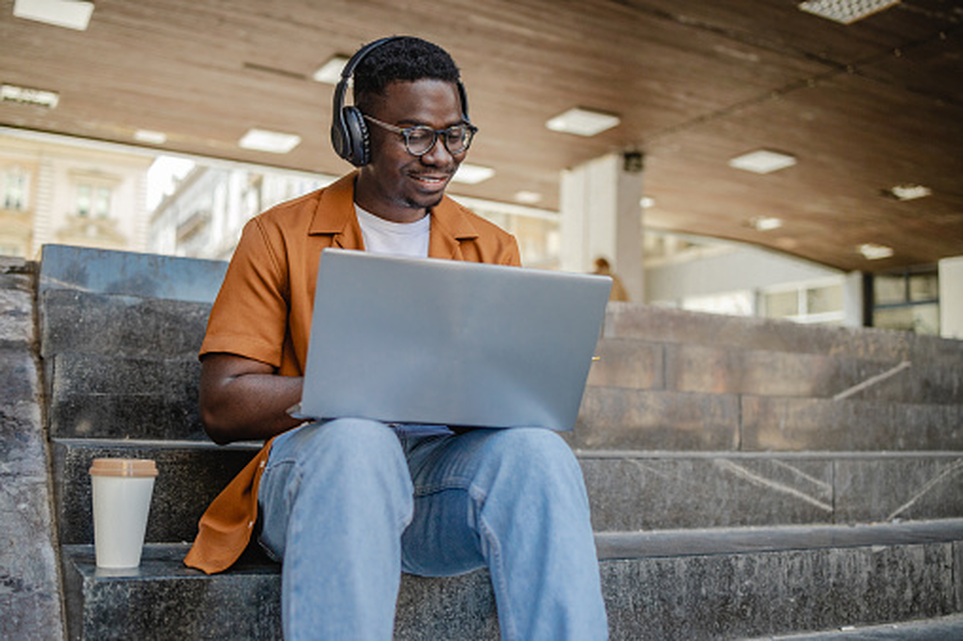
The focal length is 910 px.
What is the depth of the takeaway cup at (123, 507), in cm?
182.3
